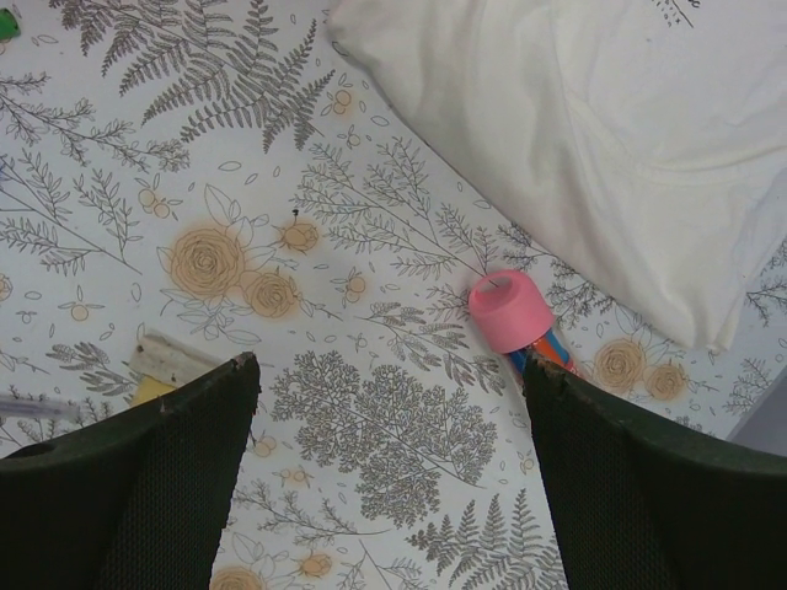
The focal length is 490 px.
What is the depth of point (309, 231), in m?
0.288
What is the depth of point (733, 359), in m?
0.348
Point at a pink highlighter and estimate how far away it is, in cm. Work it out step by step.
Position in the image: (509, 310)
Edges: (493, 350), (552, 314)
Apparent span = sqrt((552 - 493)^2 + (350 - 314)^2) = 69 px
True span ≈ 4.0 cm
Distance = focal length * true span / apparent span = 490 * 4.0 / 69 = 28.4 cm
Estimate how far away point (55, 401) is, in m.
0.280
